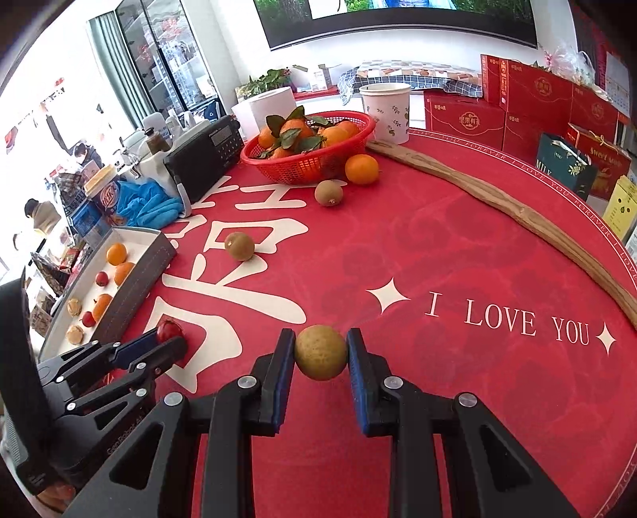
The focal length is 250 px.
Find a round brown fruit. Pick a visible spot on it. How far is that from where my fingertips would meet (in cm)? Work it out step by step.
Where the fingertips would meet: pixel (323, 340), depth ≈ 12.9 cm
Round brown fruit: pixel (321, 352), depth ≈ 10.3 cm
Forward = object depth - fingertip depth = 10.3 - 12.9 = -2.6 cm
Right of the fingertips ≈ -0.1 cm
Down from the fingertips ≈ -0.2 cm
Total distance = √(forward² + right² + down²) = √((-2.6)² + (-0.1)² + (-0.2)²) = 2.6 cm
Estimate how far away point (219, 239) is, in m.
0.25
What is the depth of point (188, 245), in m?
0.26
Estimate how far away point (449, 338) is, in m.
0.13
